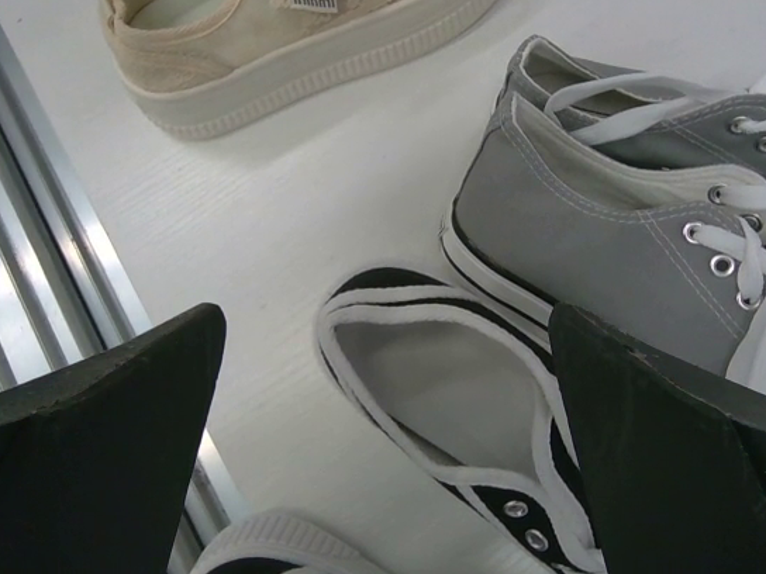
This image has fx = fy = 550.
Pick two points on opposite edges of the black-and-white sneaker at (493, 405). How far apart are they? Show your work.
True size ≈ 6.6 cm
Opposite edges: (433, 478), (543, 346)
Apparent size = √((543 - 433)² + (478 - 346)²) = 172 px
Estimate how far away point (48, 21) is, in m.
0.357
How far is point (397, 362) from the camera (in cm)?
28.0
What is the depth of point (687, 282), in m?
0.211
